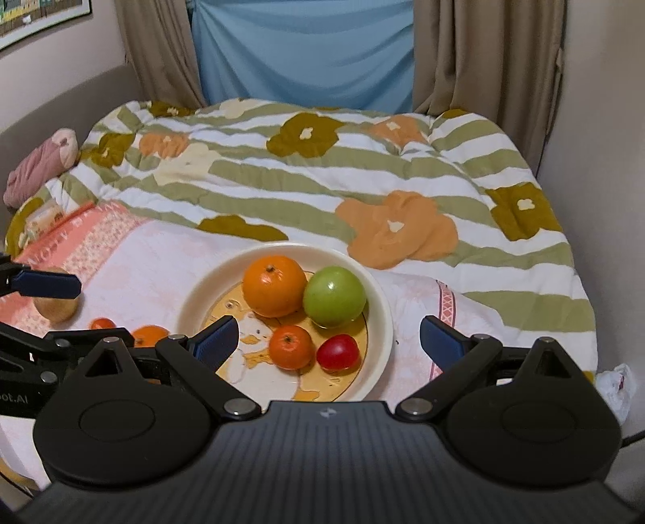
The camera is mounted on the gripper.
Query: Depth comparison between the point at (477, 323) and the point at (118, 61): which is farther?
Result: The point at (118, 61) sits farther back.
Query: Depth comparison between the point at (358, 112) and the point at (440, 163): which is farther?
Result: The point at (358, 112) sits farther back.
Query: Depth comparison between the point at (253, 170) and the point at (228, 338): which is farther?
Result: The point at (253, 170) sits farther back.
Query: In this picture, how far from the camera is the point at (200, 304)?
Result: I'd say 0.283 m.
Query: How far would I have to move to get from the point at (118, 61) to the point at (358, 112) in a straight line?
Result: About 1.420 m apart.
